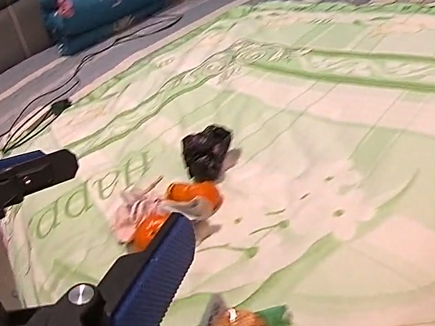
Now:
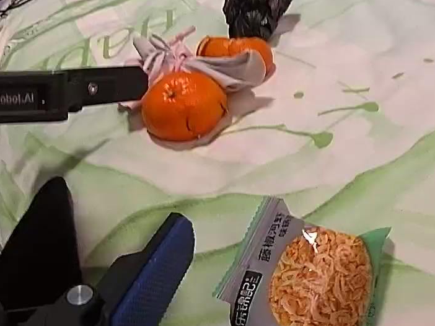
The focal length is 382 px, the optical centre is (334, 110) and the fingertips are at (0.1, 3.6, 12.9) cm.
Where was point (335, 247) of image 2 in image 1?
[243, 317]
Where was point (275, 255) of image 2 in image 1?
[213, 325]
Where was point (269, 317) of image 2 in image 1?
out of view
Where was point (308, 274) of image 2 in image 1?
out of view
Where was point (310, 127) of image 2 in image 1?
[244, 244]
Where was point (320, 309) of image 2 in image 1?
out of view
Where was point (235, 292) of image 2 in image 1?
out of view
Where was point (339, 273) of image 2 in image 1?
out of view
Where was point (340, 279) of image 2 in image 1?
out of view
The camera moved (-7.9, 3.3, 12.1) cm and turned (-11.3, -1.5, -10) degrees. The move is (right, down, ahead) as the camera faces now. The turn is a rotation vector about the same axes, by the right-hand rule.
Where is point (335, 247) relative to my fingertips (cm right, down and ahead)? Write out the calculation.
Match in image 1: (243, 317)
Lens distortion: too large to triangulate
Estimated depth ≈ 14.1 cm
Right of the camera ≈ 0.0 cm
Down from the camera ≈ 5.3 cm
Offset = (right, down, depth) - fingertips = (0.0, 5.3, 14.1) - (0.1, 3.6, 12.9) = (-0.1, 1.7, 1.2) cm
Between the fingers? no
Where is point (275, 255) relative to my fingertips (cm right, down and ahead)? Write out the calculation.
Match in image 1: (213, 325)
Lens distortion: too large to triangulate
Estimated depth ≈ 14.1 cm
Right of the camera ≈ -2.3 cm
Down from the camera ≈ 5.7 cm
Offset = (right, down, depth) - fingertips = (-2.3, 5.7, 14.1) - (0.1, 3.6, 12.9) = (-2.4, 2.1, 1.2) cm
Between the fingers? no
